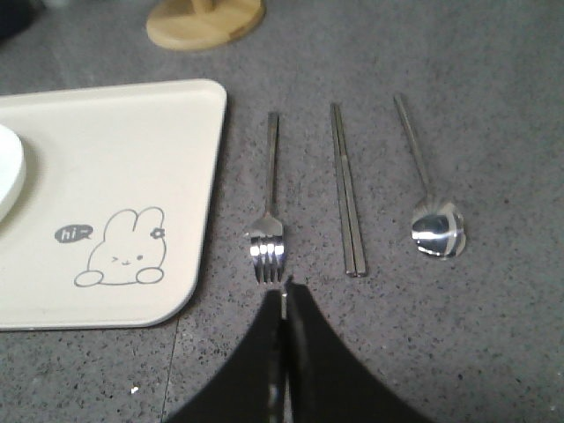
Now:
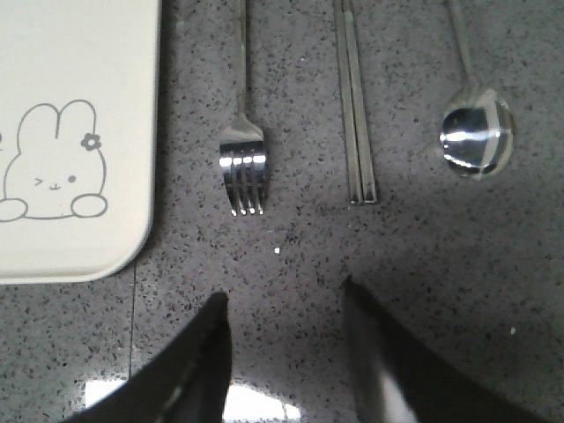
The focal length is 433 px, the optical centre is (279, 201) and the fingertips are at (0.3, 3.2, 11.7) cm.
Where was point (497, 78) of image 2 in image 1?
[451, 195]
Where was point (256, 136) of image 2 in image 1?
[277, 228]
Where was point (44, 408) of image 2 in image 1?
out of view
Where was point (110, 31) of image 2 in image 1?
[181, 166]
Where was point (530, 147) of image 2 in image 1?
[479, 239]
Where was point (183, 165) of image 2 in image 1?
[222, 249]
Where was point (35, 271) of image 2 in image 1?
[101, 321]
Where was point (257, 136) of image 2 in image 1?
[278, 228]
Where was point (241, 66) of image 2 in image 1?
[269, 187]
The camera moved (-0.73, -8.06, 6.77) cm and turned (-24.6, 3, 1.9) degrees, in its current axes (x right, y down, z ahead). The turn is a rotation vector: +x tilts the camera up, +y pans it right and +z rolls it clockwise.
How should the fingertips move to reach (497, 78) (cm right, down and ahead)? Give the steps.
In image 1: (451, 195)
Lens distortion: small
Without the rotation = (451, 195) rotated by (24.6, -3, -1.9) degrees = (438, -9)
Parallax in y = -9 - 78 = -87 px
Pixels from centre = -9 - 201 = -210 px
Depth = (focal length * move down - pixels from centre * move ahead) / parallax = (433 * (-8.06) - (-210) * 6.77) / (-87) = (-3489.98 - (-1421.7)) / (-87) = -2068.28 / (-87) = 23.8 cm
Right of the camera = (x - centre x) * depth / focal length = (497 - 279) * 23.8 / 433 = 12.0 cm
Down from the camera = (y - centre y) * depth / focal length = (78 - 201) * 23.8 / 433 = -6.8 cm
Offset = (right, down, depth) - fingertips = (12.0, -6.8, 23.8) - (0.3, 3.2, 11.7) = (11.7, -10.0, 12.1) cm
Is that point where the fingertips would close? no
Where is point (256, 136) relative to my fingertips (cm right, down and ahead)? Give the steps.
In image 1: (277, 228)
Lens distortion: small
Without the rotation = (277, 228) rotated by (24.6, -3, -1.9) degrees = (251, 35)
Parallax in y = 35 - 136 = -101 px
Pixels from centre = 35 - 201 = -166 px
Depth = (focal length * move down - pixels from centre * move ahead) / parallax = (433 * (-8.06) - (-166) * 6.77) / (-101) = (-3489.98 - (-1123.82)) / (-101) = -2366.16 / (-101) = 23.4 cm
Right of the camera = (x - centre x) * depth / focal length = (256 - 279) * 23.4 / 433 = -1.2 cm
Down from the camera = (y - centre y) * depth / focal length = (136 - 201) * 23.4 / 433 = -3.5 cm
Offset = (right, down, depth) - fingertips = (-1.2, -3.5, 23.4) - (0.3, 3.2, 11.7) = (-1.5, -6.7, 11.7) cm
Is that point where the fingertips would close? no
